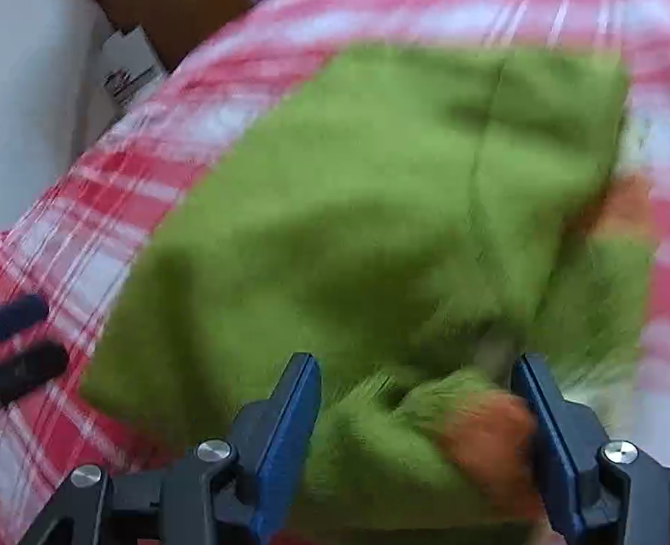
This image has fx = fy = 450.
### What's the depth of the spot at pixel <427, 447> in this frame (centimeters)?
10.0

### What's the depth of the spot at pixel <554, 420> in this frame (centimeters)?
8.1

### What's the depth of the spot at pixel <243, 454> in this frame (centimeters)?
8.2

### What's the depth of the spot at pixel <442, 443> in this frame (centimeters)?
9.9

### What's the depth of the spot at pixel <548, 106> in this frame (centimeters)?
17.5

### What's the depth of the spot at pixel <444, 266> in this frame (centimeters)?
13.6

